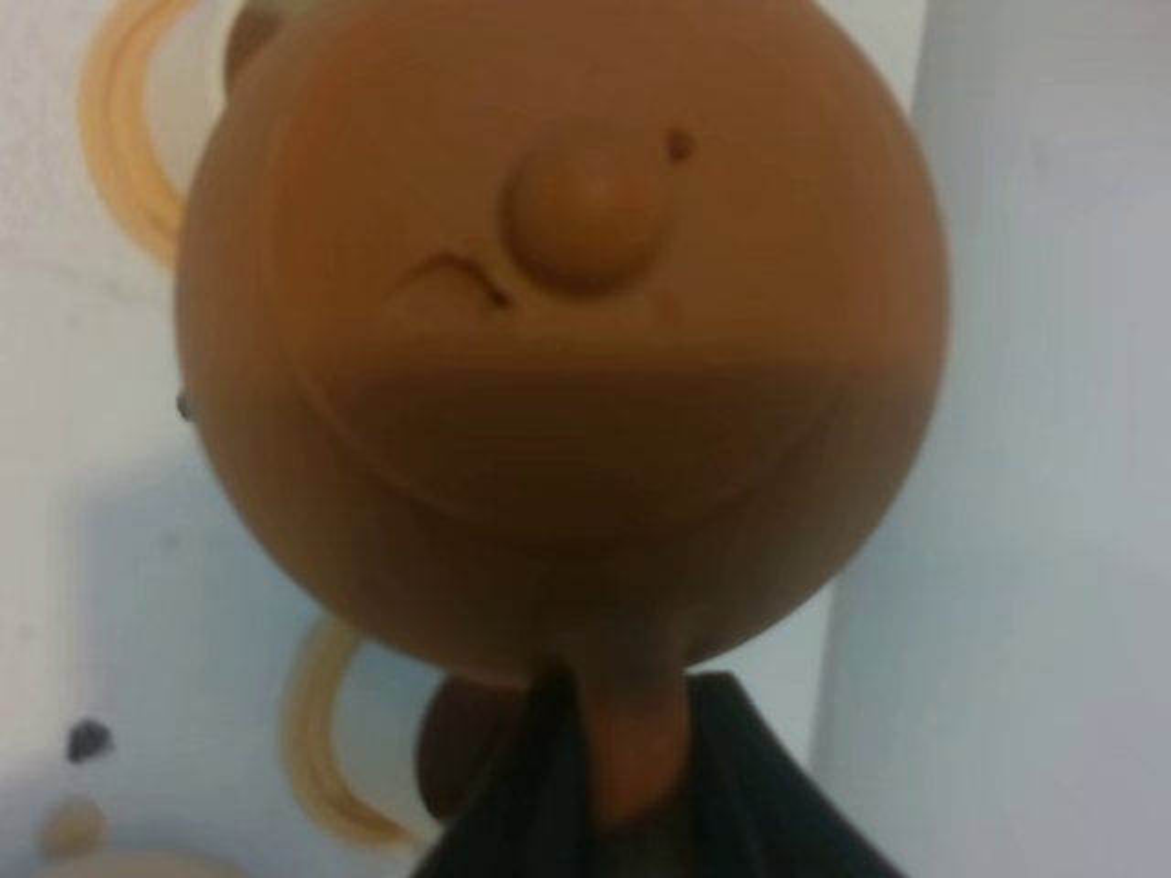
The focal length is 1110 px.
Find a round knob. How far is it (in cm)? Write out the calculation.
Location: (588, 196)
Edge pixels: (587, 127), (587, 289)
Span in the image = 289 - 127 = 162 px
Physical span ≈ 1.7 cm
Depth = focal length × physical span / span in the image = 1110 × 1.7 / 162 = 11.6 cm
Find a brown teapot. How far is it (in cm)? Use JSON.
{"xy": [562, 302], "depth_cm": 11.3}
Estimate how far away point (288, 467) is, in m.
0.117
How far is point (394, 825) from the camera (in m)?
0.302
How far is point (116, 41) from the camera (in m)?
0.241
